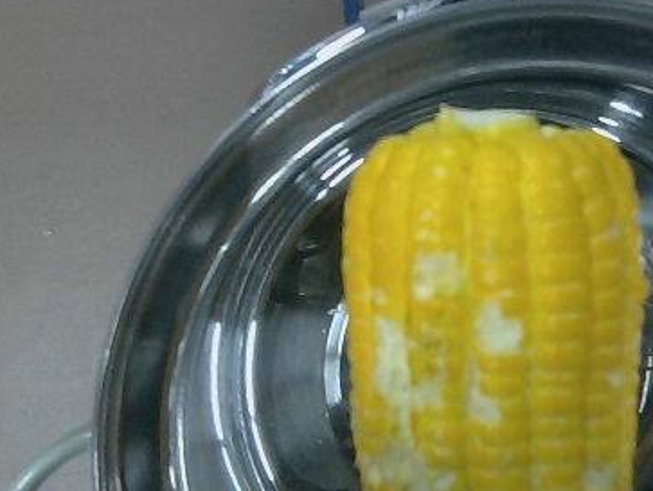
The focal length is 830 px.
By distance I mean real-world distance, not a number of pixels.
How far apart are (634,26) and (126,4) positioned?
21.6 centimetres

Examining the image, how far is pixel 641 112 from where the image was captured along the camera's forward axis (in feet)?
0.780

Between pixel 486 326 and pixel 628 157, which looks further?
pixel 628 157

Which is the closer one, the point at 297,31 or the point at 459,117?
the point at 459,117

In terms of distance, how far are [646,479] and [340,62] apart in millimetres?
200

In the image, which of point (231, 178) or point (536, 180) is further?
point (231, 178)

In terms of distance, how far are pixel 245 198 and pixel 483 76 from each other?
73mm

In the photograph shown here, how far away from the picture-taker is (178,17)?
347 mm

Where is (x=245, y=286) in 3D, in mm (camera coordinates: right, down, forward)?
(-23, 12, 249)

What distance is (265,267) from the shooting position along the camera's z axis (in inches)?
9.91

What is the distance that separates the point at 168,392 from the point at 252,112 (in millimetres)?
82

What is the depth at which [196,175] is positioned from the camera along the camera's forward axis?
218 mm

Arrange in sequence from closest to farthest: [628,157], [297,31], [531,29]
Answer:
[531,29], [628,157], [297,31]

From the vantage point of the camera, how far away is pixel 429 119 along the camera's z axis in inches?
9.15

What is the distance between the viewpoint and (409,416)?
145 millimetres

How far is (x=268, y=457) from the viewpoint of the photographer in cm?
28.1

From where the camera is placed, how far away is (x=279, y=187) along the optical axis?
234 mm

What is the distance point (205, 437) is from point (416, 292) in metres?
0.131

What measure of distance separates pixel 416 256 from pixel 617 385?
0.043 meters

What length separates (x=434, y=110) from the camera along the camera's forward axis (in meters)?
0.231

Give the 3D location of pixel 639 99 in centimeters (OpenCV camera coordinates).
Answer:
(9.0, -4.2, 23.0)

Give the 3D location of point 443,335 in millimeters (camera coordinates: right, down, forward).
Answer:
(20, 15, 141)

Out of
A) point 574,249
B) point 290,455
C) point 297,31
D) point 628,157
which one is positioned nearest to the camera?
point 574,249
